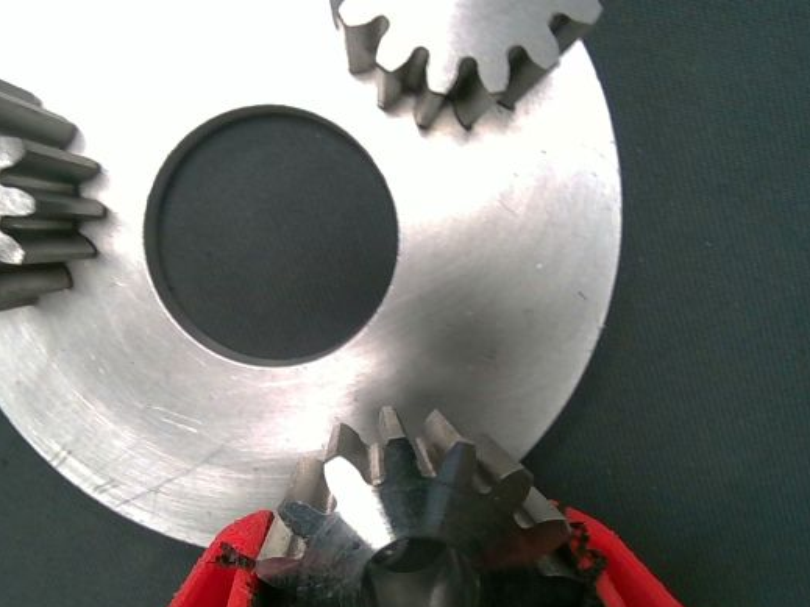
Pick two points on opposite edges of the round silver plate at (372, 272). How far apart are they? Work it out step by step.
True size: about 10.9 cm
Edges: (72, 272), (614, 272)
Size in the image = 614 - 72 = 542 px
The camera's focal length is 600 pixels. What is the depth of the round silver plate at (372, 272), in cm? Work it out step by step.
Distance from the camera = focal length * true size / size in the image = 600 * 10.9 / 542 = 12.1 cm
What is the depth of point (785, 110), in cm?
12.0
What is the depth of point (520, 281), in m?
0.121
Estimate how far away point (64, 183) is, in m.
0.110
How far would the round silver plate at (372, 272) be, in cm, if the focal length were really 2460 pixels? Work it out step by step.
Distance from the camera = focal length * true size / size in the image = 2460 * 10.9 / 542 = 49.5 cm
